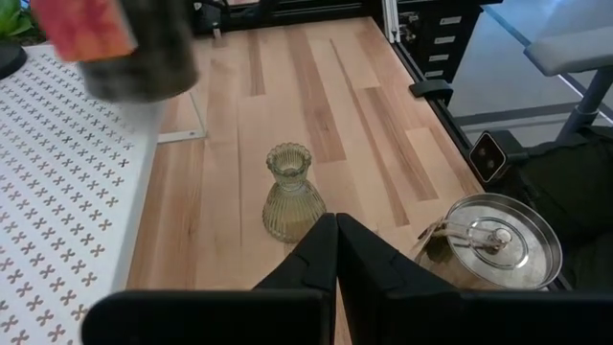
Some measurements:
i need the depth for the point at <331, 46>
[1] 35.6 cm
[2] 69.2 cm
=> 2
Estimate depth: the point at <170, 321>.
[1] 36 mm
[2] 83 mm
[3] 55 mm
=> 1
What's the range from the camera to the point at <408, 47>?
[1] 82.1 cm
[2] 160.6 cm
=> 1
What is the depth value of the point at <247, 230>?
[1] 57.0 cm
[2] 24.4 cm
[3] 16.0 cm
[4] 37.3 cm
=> 4
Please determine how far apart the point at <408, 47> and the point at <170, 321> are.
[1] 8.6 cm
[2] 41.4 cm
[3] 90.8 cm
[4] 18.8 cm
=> 3
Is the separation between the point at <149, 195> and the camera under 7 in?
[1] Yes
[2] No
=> 2
